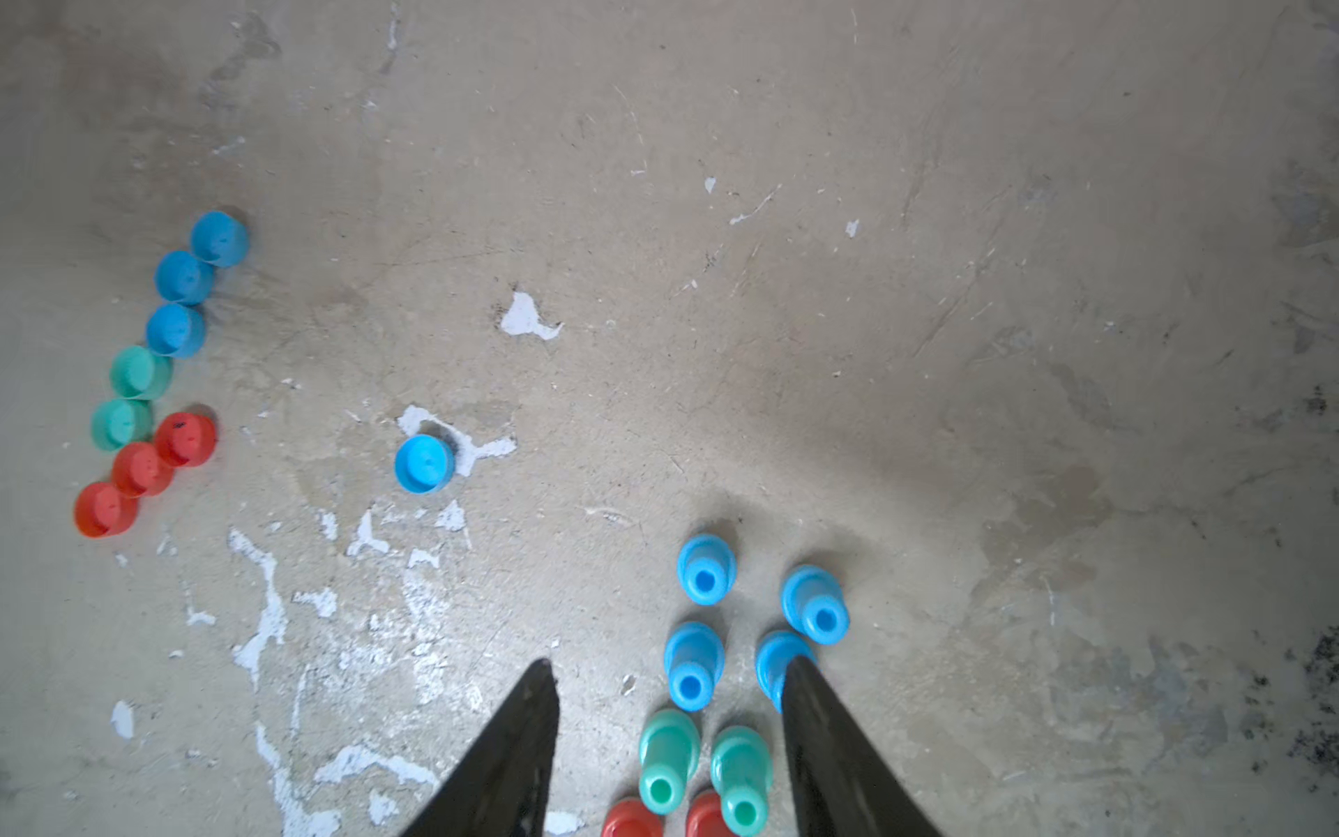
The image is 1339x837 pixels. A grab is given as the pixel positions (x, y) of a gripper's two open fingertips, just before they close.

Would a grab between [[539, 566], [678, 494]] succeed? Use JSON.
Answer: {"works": false, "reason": "misses"}

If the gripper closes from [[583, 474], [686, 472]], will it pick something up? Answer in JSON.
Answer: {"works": false, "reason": "misses"}

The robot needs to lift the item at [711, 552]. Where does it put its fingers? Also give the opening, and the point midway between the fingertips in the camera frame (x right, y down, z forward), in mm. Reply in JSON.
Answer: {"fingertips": [[652, 560], [760, 561]], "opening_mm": 47, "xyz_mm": [18, 59, 208]}

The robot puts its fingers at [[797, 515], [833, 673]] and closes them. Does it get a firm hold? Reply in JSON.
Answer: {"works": true}

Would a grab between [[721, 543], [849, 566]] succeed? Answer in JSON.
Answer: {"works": false, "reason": "slips"}

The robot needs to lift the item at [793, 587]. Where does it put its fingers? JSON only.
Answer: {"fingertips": [[765, 632], [849, 557]]}

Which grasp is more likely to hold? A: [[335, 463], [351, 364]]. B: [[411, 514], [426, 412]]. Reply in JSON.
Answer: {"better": "B", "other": "misses"}

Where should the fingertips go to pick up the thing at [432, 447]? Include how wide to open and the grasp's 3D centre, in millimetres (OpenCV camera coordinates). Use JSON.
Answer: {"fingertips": [[425, 517], [431, 411]], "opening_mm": 48, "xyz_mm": [-117, 22, 230]}

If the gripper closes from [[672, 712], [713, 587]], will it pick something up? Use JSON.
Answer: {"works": false, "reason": "blocked"}

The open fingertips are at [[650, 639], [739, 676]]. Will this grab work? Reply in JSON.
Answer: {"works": true}

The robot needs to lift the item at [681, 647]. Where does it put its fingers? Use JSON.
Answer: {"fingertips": [[642, 645], [748, 659]]}

